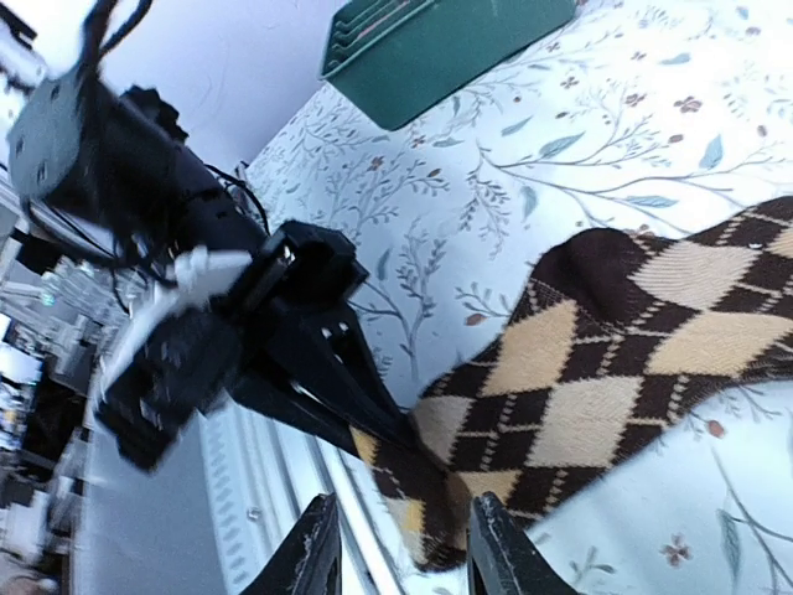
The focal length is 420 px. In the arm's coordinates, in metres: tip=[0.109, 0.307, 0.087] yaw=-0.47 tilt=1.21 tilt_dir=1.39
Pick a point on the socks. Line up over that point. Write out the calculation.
Socks: at (582, 372)
Going straight down, the gripper lands at: (527, 526)
Offset right in the image ~ 0.036 m
Offset up in the image ~ 0.051 m
Image right, in the arm's axes = (cos(yaw), sin(yaw)) = (cos(-0.47), sin(-0.47)) = (0.892, -0.453)
Image up, in the arm's axes = (-sin(yaw), cos(yaw)) = (0.453, 0.892)
Move = offset right * image right + offset up * image up = 0.036 * (0.892, -0.453) + 0.051 * (0.453, 0.892) = (0.055, 0.029) m
Target = tip + move = (0.109, 0.307) + (0.055, 0.029) = (0.164, 0.336) m
Distance to move = sqrt(0.055**2 + 0.029**2) = 0.062 m
Lined up to begin with (within 0.02 m)? 0.062 >= 0.02, so no
